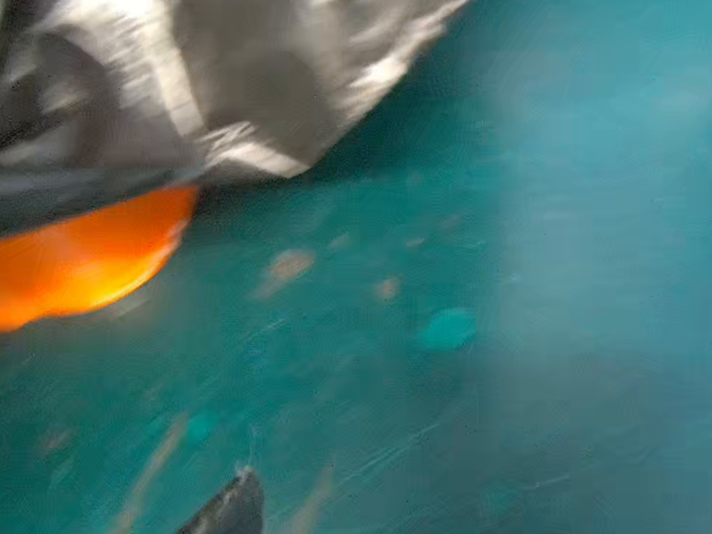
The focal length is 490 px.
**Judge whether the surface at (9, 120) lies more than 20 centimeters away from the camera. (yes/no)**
No.

